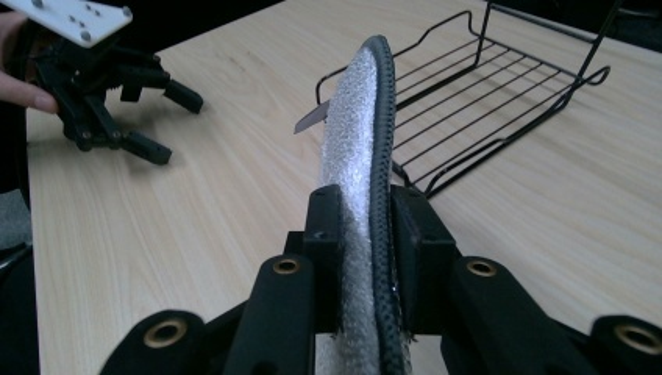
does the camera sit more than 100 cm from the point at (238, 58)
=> No
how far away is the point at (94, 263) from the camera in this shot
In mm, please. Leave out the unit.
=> 274
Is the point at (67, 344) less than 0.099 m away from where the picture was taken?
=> No
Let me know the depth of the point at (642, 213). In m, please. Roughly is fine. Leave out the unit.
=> 0.24
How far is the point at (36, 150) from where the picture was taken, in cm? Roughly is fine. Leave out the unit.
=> 39
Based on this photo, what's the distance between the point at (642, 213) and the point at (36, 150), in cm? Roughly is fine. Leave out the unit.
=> 58
